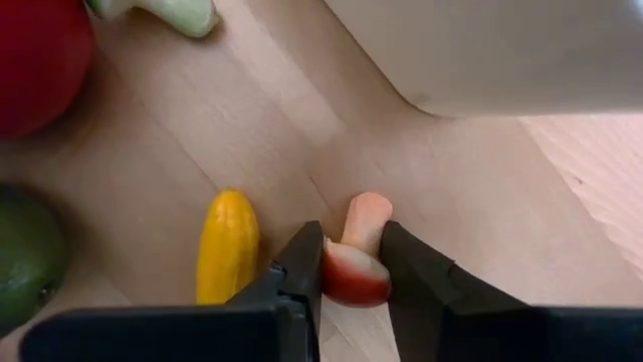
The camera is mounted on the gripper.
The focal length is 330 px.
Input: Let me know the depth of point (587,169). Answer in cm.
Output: 11.6 cm from the camera.
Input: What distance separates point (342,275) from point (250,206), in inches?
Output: About 1.5 in, straight-line.
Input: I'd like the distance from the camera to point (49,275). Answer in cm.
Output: Somewhere near 8.5 cm.
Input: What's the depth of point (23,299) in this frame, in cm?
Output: I'd estimate 8.0 cm.
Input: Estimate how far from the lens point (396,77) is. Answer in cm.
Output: The camera is 10.3 cm from point (396,77).
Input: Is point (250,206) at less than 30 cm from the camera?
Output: Yep.
